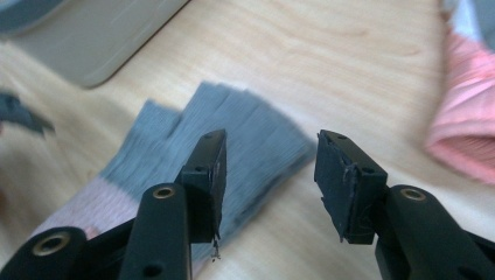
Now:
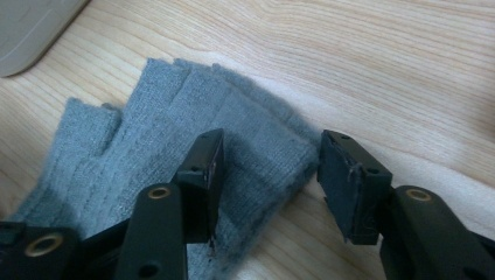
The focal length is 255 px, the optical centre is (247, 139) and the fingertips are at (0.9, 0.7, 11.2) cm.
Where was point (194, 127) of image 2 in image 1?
[231, 126]
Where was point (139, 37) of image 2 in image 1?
[187, 68]
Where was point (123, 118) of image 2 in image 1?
[183, 116]
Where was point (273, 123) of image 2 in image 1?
[284, 127]
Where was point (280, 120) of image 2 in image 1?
[289, 126]
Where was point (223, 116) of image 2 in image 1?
[251, 121]
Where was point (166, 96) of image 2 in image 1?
[213, 105]
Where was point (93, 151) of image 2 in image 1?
[163, 135]
